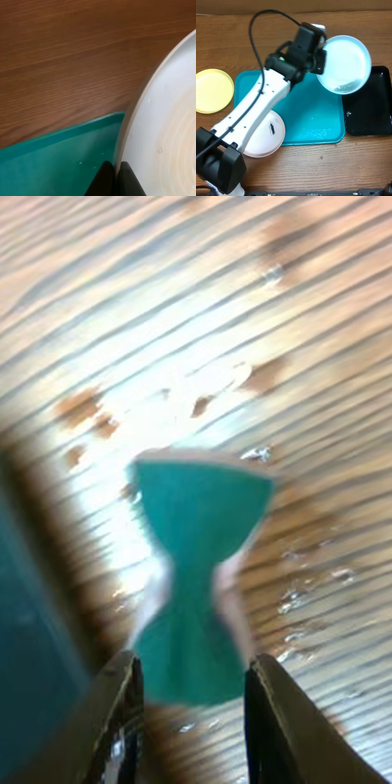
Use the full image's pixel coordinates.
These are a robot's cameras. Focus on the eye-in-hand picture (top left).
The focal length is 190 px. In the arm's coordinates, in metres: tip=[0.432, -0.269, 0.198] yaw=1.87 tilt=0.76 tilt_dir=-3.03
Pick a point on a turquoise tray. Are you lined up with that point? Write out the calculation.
Turquoise tray: at (33, 170)
Where the gripper would land if lowered straight down: (90, 163)
Offset right in the picture: about -0.082 m
Offset up in the picture: about -0.010 m
Picture right, in the arm's axes = (cos(yaw), sin(yaw)) = (cos(1.87), sin(1.87)) = (-0.295, 0.956)
Picture up, in the arm's axes = (-sin(yaw), cos(yaw)) = (-0.956, -0.295)
Move = offset right * picture right + offset up * picture up = -0.082 * (-0.295, 0.956) + (-0.010) * (-0.956, -0.295) = (0.034, -0.075) m
Goal = tip + move = (0.432, -0.269) + (0.034, -0.075) = (0.466, -0.344) m
Length of the move = sqrt(0.034^2 + (-0.075)^2) = 0.082 m
Lined up (within 0.02 m)? 0.082 >= 0.02, so no
